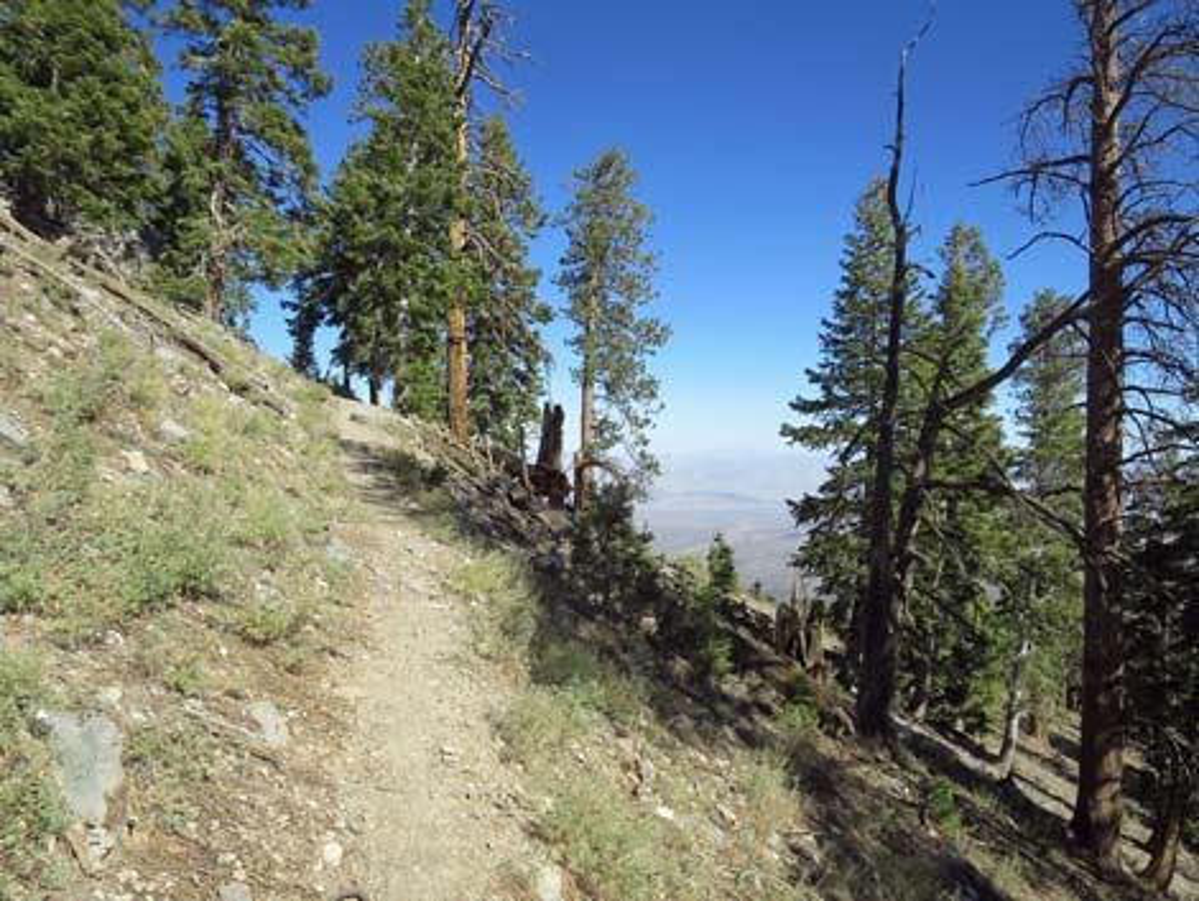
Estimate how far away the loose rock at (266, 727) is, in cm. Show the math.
Opposite edges: (258, 700), (282, 748)
Actual size ≈ 36.6 cm
Size in pixels = √((282 − 258)² + (748 − 700)²) = 54 px
Focal length ≈ 640 px
Depth = focal length × actual size / size in pixels = 640 × 36.6 / 54 = 433.8 cm
